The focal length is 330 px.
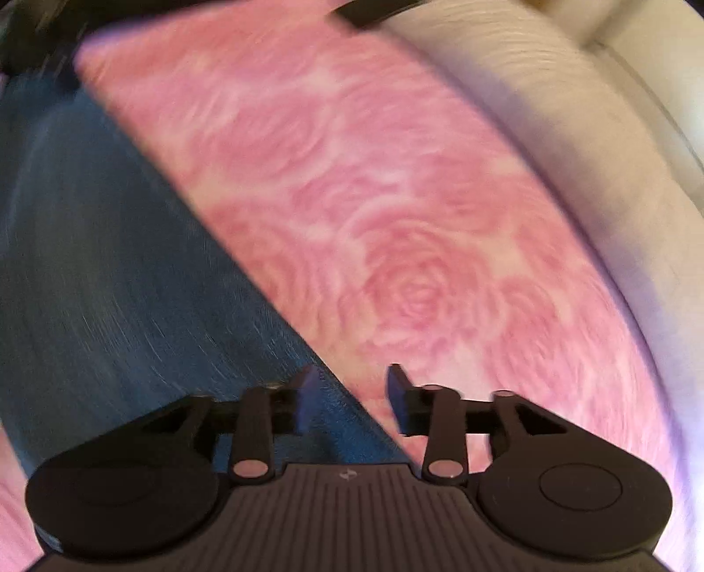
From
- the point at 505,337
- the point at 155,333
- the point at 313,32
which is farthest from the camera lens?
the point at 313,32

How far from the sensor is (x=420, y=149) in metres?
0.293

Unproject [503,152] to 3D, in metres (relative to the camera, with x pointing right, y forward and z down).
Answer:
(0.182, 0.343, -0.181)

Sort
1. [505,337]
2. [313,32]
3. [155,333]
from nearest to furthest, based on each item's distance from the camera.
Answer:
1. [155,333]
2. [505,337]
3. [313,32]

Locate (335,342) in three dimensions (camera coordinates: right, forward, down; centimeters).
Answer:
(-1.2, 20.0, 2.6)

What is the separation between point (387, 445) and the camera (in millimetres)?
187

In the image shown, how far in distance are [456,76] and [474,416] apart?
44.9 centimetres

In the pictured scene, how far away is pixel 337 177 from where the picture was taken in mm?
247

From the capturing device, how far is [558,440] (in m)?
0.060

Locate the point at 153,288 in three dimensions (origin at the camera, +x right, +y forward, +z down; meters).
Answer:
(-0.118, 0.168, -0.007)

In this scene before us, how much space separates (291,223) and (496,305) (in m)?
0.173

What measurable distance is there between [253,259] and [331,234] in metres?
0.059

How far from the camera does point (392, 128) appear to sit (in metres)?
0.293

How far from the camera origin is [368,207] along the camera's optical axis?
245 millimetres

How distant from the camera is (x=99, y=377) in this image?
0.457ft

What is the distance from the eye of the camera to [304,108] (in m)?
0.268

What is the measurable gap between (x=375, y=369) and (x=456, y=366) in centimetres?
6.2

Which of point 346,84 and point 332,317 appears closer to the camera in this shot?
point 332,317

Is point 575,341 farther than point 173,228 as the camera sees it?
Yes

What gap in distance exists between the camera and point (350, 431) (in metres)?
0.183

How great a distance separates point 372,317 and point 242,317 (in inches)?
3.27

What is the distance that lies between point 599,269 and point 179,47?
575 mm
